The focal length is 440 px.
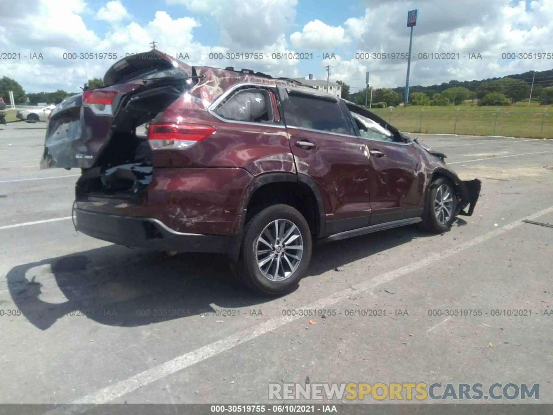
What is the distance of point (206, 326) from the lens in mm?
3520

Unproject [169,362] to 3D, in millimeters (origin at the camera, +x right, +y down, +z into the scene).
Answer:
(-728, 1054, 3008)

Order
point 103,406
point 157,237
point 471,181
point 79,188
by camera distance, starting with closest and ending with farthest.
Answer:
1. point 103,406
2. point 157,237
3. point 79,188
4. point 471,181

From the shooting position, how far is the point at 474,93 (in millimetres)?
78875

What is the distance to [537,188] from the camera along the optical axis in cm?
938

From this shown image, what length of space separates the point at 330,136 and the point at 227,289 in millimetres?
1811

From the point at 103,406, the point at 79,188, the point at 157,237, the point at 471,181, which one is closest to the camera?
the point at 103,406

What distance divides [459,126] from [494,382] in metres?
39.6

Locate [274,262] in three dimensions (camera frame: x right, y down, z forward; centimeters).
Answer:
(-2, 50, 400)

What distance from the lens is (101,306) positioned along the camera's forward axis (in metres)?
3.81

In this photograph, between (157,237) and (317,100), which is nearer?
(157,237)

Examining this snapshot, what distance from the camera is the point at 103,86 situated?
4227 millimetres

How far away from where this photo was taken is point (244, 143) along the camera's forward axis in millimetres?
3660

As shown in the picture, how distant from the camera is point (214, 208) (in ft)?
11.5

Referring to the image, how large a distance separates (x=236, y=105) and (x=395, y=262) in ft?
8.29

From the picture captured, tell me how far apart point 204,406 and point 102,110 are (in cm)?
253

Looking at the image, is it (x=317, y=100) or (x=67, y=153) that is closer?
(x=67, y=153)

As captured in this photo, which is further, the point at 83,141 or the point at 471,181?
the point at 471,181

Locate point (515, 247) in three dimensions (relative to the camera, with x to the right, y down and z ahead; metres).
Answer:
(2.93, 0.50, 5.44)

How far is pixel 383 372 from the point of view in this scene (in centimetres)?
294

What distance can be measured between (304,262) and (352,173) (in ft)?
3.51

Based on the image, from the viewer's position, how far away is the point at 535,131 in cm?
3428

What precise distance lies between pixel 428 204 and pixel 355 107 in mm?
1681
